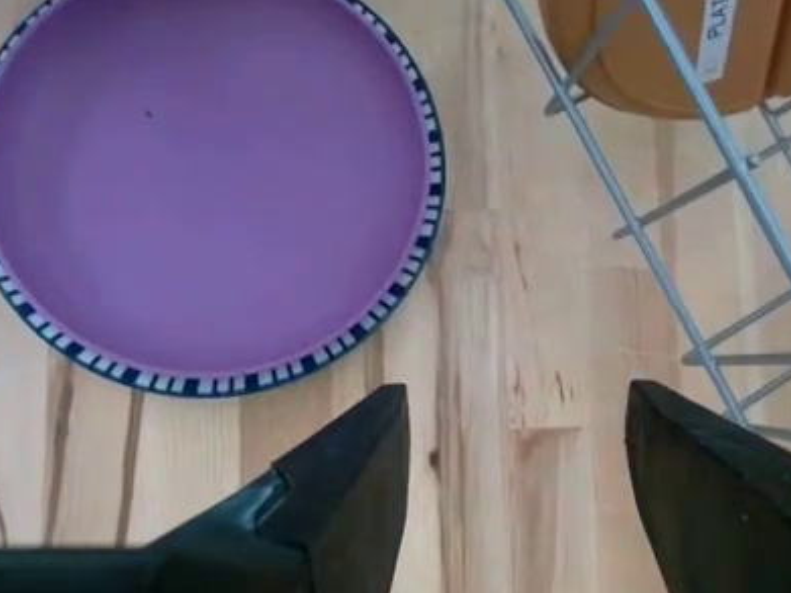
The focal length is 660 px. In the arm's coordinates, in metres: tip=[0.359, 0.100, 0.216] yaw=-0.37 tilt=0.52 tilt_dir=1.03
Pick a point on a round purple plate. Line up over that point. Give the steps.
Round purple plate: at (203, 173)
Spot straight below the gripper: (430, 417)
Gap right in the image ≈ -0.113 m
Gap up in the image ≈ 0.115 m
Image right, in the arm's axes = (cos(yaw), sin(yaw)) = (cos(-0.37), sin(-0.37)) = (0.932, -0.362)
Image up, in the arm's axes = (-sin(yaw), cos(yaw)) = (0.362, 0.932)
Move = gap right * image right + gap up * image up = -0.113 * (0.932, -0.362) + 0.115 * (0.362, 0.932) = (-0.064, 0.148) m
New position = tip + move = (0.359, 0.100) + (-0.064, 0.148) = (0.295, 0.248) m
Distance to move = sqrt((-0.064)^2 + 0.148^2) = 0.161 m
Lined up before moving (within 0.02 m)? 0.161 >= 0.02, so no
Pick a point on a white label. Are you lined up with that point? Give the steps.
White label: at (725, 21)
Spot straight below the gripper: (430, 417)
Gap right in the image ≈ 0.101 m
Gap up in the image ≈ 0.149 m
Image right, in the arm's axes = (cos(yaw), sin(yaw)) = (cos(-0.37), sin(-0.37)) = (0.932, -0.362)
Image up, in the arm's axes = (-sin(yaw), cos(yaw)) = (0.362, 0.932)
Move = gap right * image right + gap up * image up = 0.101 * (0.932, -0.362) + 0.149 * (0.362, 0.932) = (0.148, 0.102) m
New position = tip + move = (0.359, 0.100) + (0.148, 0.102) = (0.507, 0.202) m
Distance to move = sqrt(0.148^2 + 0.102^2) = 0.180 m
Lined up (within 0.02 m)? 0.180 >= 0.02, so no
